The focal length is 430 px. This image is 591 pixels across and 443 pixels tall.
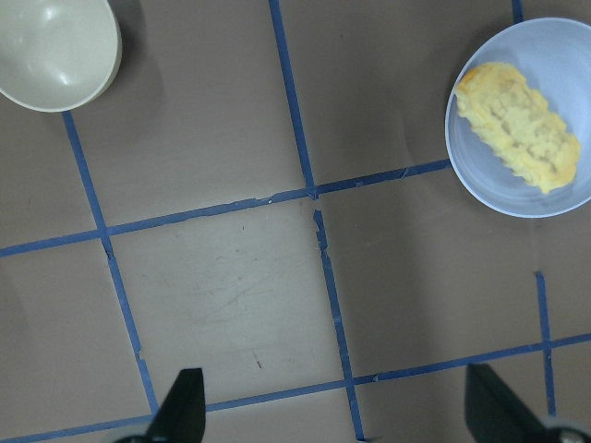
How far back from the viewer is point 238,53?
443mm

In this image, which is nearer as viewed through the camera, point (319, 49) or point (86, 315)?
point (319, 49)

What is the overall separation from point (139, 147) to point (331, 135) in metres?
0.206

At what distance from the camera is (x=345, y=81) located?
0.450m

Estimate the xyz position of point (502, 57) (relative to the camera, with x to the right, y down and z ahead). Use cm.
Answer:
(21.0, -17.0, 43.9)

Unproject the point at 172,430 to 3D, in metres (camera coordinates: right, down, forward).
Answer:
(-0.033, 0.054, 0.112)

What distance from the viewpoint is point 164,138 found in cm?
46.0

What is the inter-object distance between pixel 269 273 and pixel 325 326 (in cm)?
9.2

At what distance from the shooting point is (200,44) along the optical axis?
1.448 ft

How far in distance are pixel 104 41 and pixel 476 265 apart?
1.528 feet

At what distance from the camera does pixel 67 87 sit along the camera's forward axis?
43.7cm

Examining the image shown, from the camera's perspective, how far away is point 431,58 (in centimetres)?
44.6

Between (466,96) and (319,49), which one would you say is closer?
(466,96)

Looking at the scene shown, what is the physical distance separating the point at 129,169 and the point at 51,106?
9.4 centimetres

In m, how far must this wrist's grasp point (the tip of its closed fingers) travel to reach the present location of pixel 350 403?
0.403

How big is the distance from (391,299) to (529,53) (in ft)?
0.983

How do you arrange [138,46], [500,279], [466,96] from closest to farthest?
[466,96], [138,46], [500,279]

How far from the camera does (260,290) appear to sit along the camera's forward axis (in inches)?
19.49

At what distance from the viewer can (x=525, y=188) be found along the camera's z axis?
466 mm

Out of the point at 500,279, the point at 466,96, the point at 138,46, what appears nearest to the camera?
the point at 466,96

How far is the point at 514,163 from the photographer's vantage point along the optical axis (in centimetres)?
43.1

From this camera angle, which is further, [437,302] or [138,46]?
[437,302]

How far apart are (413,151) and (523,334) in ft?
0.844

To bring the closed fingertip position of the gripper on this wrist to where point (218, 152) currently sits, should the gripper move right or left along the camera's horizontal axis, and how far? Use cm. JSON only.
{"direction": "left", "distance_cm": 9.9}

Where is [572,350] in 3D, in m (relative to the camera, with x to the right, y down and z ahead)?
(0.330, 0.153, 0.512)

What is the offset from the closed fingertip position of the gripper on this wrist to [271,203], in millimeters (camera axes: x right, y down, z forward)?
(-41, -79, 315)

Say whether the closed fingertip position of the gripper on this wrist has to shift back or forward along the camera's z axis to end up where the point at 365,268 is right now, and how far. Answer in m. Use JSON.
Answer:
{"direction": "forward", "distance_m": 0.330}
